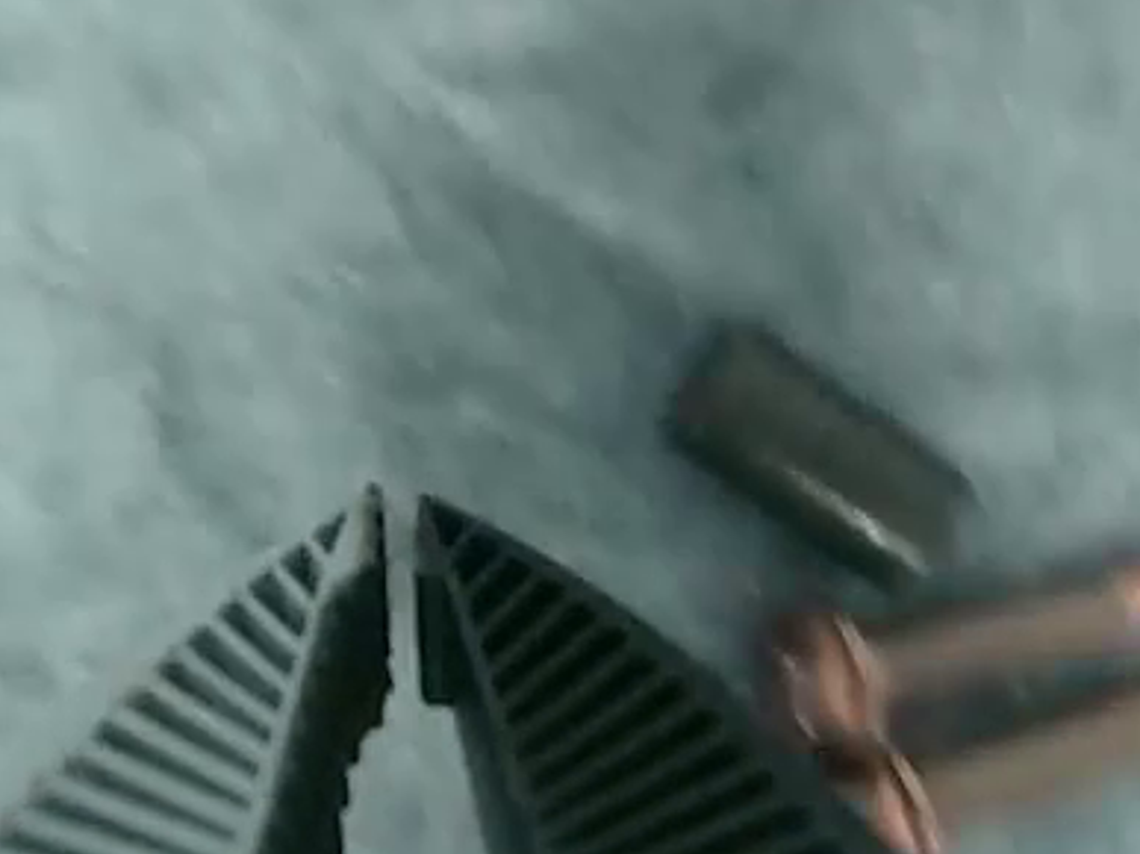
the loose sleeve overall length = 0.040 m.
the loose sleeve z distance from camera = 0.161 m.
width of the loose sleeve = 0.018 m.
